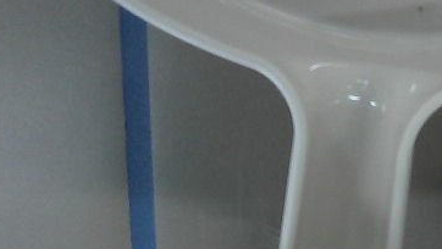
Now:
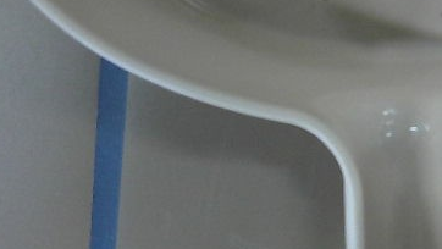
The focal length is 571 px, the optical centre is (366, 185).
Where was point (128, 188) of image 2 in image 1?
[161, 191]
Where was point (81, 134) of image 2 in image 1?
[112, 143]
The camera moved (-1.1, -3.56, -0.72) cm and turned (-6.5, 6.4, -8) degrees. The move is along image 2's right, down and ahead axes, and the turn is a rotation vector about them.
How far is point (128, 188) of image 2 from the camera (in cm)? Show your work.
Match in image 1: (161, 191)
Lens distortion: small
Without the rotation = (161, 191) rotated by (6.5, -6.4, 8) degrees = (90, 90)
Shift in y = 90 − 188 = -98 px
Pixels from centre = 90 − 185 = -95 px
Depth = (focal length × move down − pixels from centre × move ahead) / shift = (571 × (-3.56) − (-95) × (-0.72)) / (-98) = (-2032.76 − 68.4) / (-98) = -2101.16 / (-98) = 21.4 cm
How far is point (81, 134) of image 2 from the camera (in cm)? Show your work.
Match in image 1: (112, 143)
Lens distortion: small
Without the rotation = (112, 143) rotated by (6.5, -6.4, 8) degrees = (39, 30)
Shift in y = 30 − 134 = -104 px
Pixels from centre = 30 − 185 = -155 px
Depth = (focal length × move down − pixels from centre × move ahead) / shift = (571 × (-3.56) − (-155) × (-0.72)) / (-104) = (-2032.76 − 111.6) / (-104) = -2144.36 / (-104) = 20.6 cm
